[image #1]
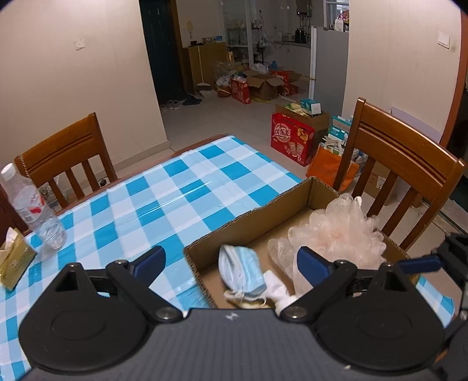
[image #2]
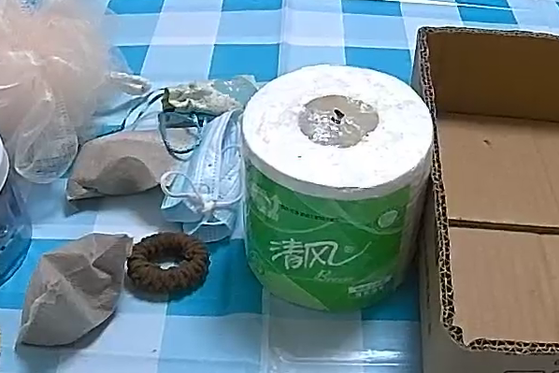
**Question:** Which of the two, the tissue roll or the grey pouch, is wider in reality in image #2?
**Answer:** tissue roll

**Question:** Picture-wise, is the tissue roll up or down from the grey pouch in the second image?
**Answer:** up

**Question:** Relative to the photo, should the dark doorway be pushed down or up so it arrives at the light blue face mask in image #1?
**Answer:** down

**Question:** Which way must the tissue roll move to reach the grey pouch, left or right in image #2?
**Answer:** left

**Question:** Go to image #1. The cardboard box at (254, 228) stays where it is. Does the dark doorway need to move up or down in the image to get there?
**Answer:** down

